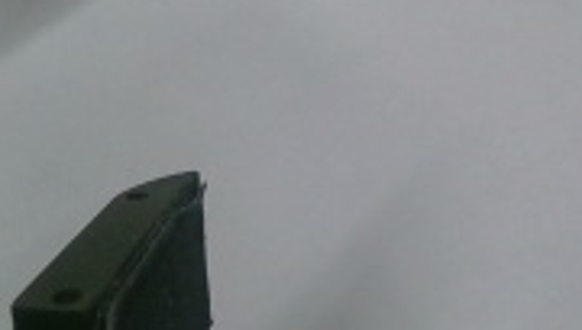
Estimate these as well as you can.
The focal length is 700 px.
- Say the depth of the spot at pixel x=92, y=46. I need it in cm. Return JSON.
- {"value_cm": 19.5}
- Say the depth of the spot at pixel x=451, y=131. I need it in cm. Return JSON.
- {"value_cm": 18.8}
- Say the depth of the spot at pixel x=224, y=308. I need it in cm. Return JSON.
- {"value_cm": 15.7}
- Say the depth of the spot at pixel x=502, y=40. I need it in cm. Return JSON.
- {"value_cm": 20.7}
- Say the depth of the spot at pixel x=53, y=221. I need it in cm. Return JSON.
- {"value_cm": 16.6}
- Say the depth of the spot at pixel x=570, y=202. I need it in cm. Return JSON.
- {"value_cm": 17.8}
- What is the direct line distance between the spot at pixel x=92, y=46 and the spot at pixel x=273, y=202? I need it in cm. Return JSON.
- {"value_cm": 6.6}
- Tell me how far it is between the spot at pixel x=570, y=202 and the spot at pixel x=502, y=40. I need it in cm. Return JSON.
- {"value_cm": 5.6}
